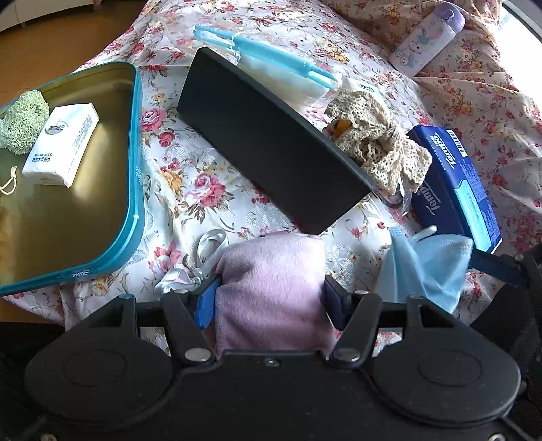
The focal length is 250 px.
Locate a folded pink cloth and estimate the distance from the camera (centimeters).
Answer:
(271, 271), 12.7 centimeters

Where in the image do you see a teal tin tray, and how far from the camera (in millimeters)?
(136, 190), 143 millimeters

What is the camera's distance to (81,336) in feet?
0.18

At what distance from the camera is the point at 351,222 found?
0.681ft

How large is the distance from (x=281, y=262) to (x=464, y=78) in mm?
446

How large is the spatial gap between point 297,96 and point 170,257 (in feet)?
0.53

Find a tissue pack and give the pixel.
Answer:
(61, 142)

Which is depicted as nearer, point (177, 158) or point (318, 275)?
point (318, 275)

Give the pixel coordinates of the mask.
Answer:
(427,268)

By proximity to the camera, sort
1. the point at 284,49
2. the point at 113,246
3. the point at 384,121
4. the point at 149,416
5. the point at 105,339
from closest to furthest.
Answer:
the point at 149,416, the point at 105,339, the point at 113,246, the point at 384,121, the point at 284,49

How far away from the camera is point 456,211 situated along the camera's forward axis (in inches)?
7.65

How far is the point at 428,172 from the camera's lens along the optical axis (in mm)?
212

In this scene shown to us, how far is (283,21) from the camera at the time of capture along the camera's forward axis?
0.31 metres

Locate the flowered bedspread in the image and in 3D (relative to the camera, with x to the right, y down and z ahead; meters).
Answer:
(190, 190), at (-0.061, -0.023, 0.178)

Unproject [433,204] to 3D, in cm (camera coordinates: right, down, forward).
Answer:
(15.9, -1.7, 21.7)

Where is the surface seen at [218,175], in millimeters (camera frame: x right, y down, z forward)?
(-42, -35, 188)

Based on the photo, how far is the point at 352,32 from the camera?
382 mm

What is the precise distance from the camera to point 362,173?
0.15 meters

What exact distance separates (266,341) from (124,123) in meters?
0.20

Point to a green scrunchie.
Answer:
(24, 122)

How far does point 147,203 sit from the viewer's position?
16.4cm

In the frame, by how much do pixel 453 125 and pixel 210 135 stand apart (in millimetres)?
383

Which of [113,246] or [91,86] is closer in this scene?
[113,246]
